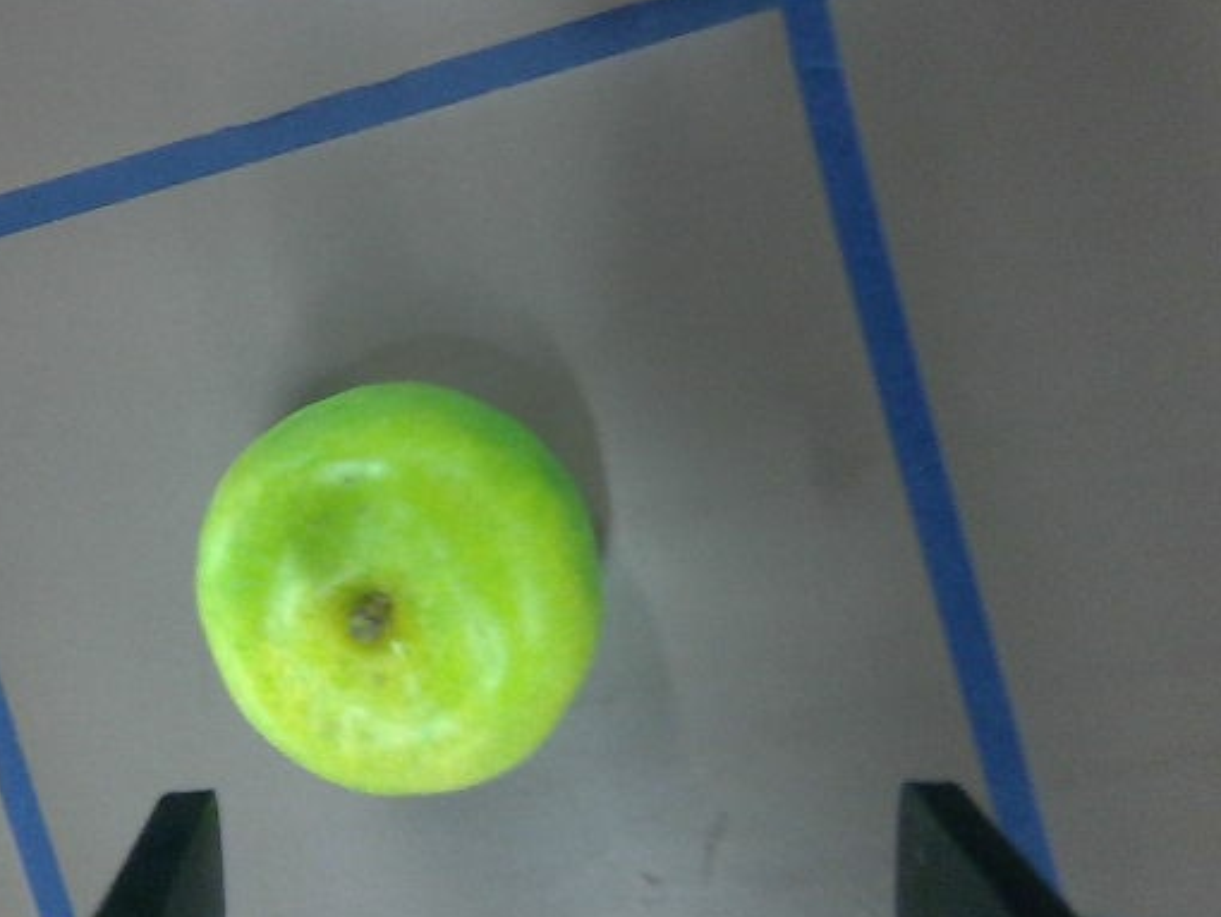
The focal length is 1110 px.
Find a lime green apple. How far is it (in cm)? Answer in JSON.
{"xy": [398, 587], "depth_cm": 21.4}
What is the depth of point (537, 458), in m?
0.228
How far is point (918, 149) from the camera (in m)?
0.239
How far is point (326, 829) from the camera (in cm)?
27.4
